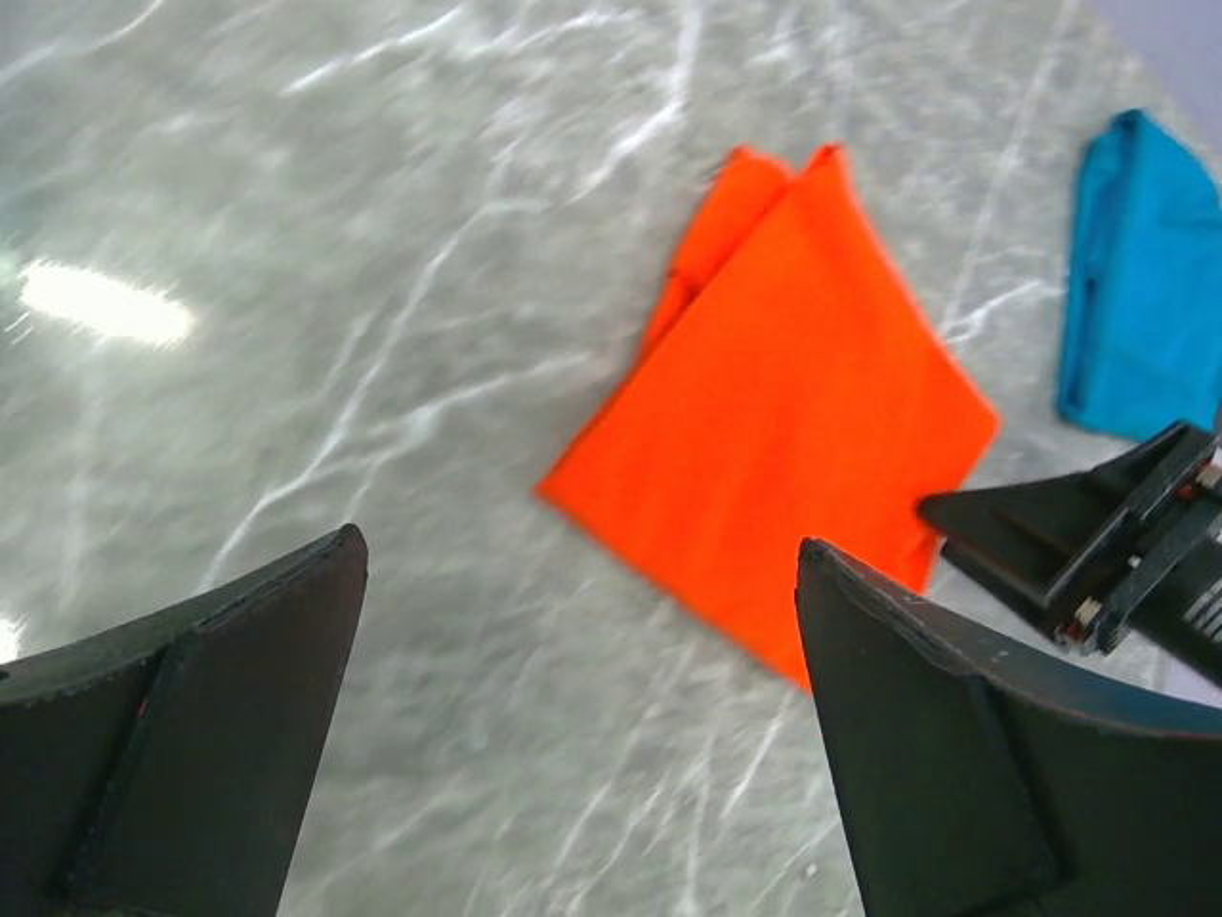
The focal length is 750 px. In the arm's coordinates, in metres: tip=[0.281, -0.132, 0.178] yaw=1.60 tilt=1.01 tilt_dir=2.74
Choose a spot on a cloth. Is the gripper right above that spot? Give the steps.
Cloth: at (795, 405)
Going straight down, the gripper lands at: (357, 504)
Gap right in the picture ≈ 0.206 m
Gap up in the picture ≈ 0.045 m
Picture right, in the arm's axes = (cos(yaw), sin(yaw)) = (cos(1.60), sin(1.60)) = (-0.029, 1.000)
Picture up, in the arm's axes = (-sin(yaw), cos(yaw)) = (-1.000, -0.029)
Move = gap right * picture right + gap up * picture up = 0.206 * (-0.029, 1.000) + 0.045 * (-1.000, -0.029) = (-0.051, 0.205) m
Target = tip + move = (0.281, -0.132) + (-0.051, 0.205) = (0.230, 0.073) m
Distance to move = sqrt((-0.051)^2 + 0.205^2) = 0.211 m
Lined up (within 0.02 m)? 0.211 >= 0.02, so no
